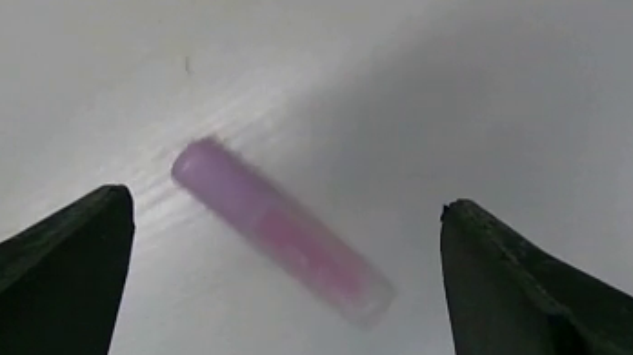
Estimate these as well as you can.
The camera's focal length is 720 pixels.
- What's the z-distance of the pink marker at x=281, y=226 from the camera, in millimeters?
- 326 mm.
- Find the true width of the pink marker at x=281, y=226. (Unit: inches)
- 1.1 in.
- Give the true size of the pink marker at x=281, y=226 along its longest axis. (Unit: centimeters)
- 12.0 cm.
